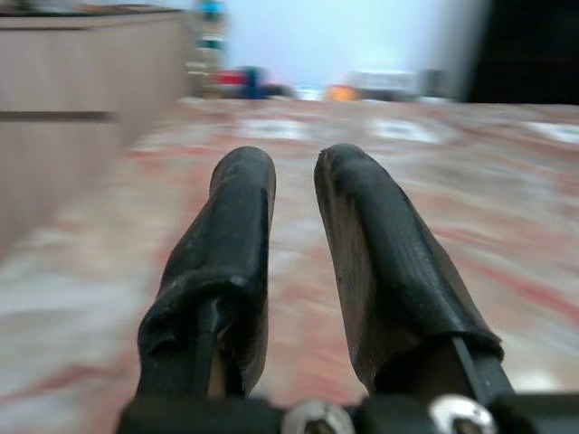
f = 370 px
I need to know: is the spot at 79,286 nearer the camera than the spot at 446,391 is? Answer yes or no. No.
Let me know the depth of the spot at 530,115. In camera coordinates, the spot at 530,115 has a depth of 32.6 in.
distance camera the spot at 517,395 The spot at 517,395 has a depth from the camera of 2.2 in.
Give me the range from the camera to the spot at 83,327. Along the camera's viewing axis, the spot at 83,327 is 9.2 in out.
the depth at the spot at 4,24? The range from the camera to the spot at 4,24 is 30.5 in.
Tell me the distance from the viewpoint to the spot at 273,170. The spot at 273,170 sits 3.7 in from the camera.
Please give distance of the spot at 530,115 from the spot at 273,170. The vector from the spot at 530,115 to the spot at 273,170 has a length of 37.4 in.
